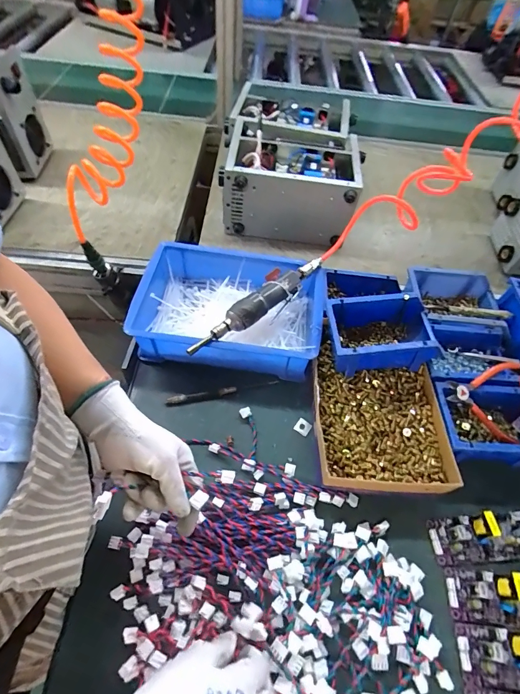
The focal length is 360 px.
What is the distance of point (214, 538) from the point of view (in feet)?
1.410

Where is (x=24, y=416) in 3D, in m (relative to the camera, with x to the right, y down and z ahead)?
(-0.155, 0.046, 0.236)

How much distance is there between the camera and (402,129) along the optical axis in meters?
1.329

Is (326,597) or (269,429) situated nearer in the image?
(326,597)

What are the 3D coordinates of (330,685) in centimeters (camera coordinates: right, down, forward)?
(7.3, 35.0, 37.0)

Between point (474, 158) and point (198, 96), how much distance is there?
1061mm

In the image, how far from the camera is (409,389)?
0.541m

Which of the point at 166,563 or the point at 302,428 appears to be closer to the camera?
the point at 166,563

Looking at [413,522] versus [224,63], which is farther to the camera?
[224,63]

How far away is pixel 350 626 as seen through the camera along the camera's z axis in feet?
1.316

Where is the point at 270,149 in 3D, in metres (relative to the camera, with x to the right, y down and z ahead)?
(0.023, -0.432, 0.783)

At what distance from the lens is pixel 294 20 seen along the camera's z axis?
6.754ft

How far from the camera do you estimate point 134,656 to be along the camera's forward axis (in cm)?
36.6

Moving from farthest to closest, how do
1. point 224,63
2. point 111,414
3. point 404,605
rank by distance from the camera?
point 224,63 → point 404,605 → point 111,414

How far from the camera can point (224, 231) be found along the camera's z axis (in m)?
0.824

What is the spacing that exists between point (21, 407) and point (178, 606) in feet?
1.006

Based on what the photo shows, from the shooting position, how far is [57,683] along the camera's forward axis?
350 millimetres

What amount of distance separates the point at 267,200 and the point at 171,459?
587 mm

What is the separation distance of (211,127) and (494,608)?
4.331ft

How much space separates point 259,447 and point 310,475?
0.270 ft

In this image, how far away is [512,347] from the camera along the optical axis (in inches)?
24.96

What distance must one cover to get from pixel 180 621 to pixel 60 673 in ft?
0.393

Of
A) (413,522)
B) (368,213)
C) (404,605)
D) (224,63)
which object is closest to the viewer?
(404,605)
